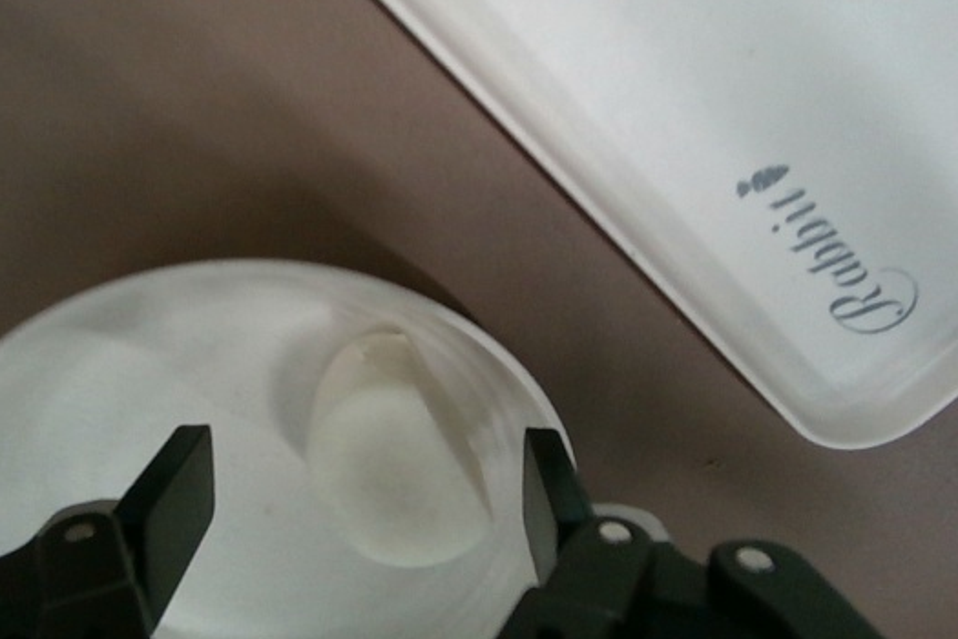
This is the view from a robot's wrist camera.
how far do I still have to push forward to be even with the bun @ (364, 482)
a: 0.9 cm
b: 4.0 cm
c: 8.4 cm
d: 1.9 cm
b: 4.0 cm
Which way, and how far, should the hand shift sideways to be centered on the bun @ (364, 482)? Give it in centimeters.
0.3 cm left.
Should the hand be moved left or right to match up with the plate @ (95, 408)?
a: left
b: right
a: left
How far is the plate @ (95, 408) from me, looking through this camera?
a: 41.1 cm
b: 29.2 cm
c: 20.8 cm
c: 20.8 cm
